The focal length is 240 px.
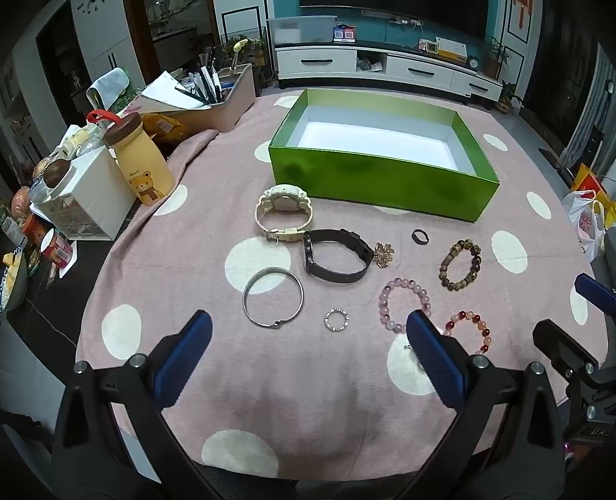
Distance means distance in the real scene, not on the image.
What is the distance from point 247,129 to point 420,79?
1.837 m

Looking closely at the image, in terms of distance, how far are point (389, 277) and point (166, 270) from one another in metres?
0.255

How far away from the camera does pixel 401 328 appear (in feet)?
0.654

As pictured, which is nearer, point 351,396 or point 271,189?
point 351,396

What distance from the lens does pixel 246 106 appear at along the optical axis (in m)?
0.463

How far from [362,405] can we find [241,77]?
1.884 feet

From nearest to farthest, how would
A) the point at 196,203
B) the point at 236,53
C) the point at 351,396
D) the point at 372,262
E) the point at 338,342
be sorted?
the point at 351,396
the point at 338,342
the point at 372,262
the point at 196,203
the point at 236,53

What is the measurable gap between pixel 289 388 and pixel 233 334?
7.4 centimetres

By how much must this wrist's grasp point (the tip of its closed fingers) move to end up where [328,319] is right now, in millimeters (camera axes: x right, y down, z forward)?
(20, 36, 82)

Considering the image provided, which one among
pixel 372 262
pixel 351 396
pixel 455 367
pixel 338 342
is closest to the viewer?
pixel 455 367

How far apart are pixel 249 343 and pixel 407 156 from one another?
348mm

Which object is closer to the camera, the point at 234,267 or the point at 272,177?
the point at 234,267

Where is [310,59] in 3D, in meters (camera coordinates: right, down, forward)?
(0.023, -1.384, 1.385)

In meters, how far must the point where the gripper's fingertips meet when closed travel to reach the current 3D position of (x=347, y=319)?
0.093

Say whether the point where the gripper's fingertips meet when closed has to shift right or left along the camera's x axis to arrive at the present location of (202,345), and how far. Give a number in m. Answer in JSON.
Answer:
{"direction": "left", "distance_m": 0.047}

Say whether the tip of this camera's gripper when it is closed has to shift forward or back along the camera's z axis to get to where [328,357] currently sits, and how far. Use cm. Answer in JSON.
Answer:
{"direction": "forward", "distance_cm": 6.2}

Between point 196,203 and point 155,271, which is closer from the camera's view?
point 155,271

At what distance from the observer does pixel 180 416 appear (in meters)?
0.156

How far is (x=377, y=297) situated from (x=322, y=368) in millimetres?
86

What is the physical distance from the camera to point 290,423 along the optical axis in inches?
6.27

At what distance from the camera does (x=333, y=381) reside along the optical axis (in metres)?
0.180

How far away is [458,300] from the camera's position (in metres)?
0.211

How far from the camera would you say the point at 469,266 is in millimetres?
232

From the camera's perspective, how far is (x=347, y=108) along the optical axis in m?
0.371

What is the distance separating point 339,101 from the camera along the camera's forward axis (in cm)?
36.2

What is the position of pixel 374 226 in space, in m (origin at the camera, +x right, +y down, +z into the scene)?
(0.078, -0.020, 0.270)

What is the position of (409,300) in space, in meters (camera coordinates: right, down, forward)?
(0.101, 0.057, 0.217)
